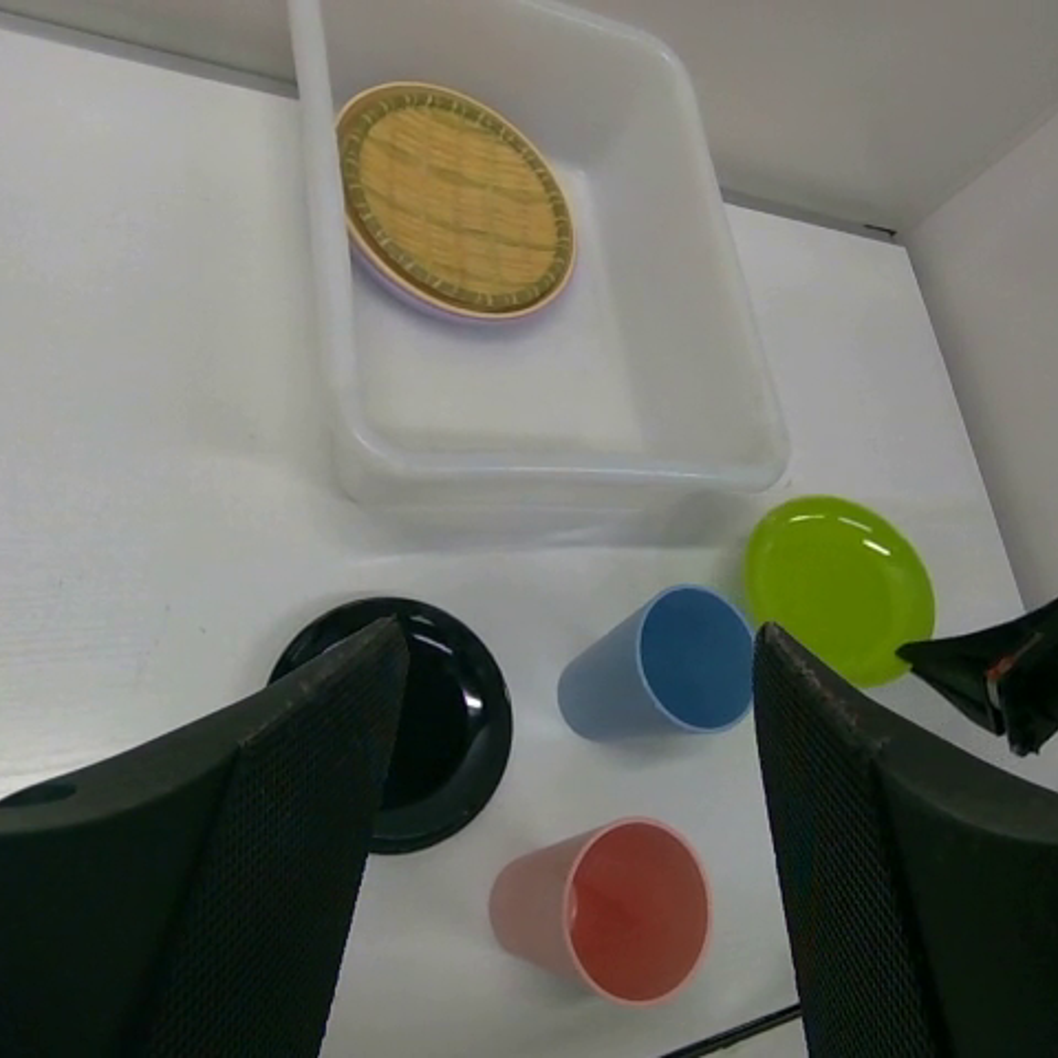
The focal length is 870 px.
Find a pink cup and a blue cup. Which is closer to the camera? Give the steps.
Pink cup: at (605, 909), depth: about 50.9 cm
Blue cup: at (668, 673), depth: about 56.2 cm
Compare the depths: 50.9 < 56.2
Closer to the camera: pink cup
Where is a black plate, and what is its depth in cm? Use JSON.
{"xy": [455, 728], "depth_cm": 53.1}
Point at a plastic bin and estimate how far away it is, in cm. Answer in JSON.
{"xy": [631, 395], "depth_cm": 70.5}
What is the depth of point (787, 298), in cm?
85.8
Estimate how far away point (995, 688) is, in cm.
54.3
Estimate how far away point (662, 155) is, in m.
0.688
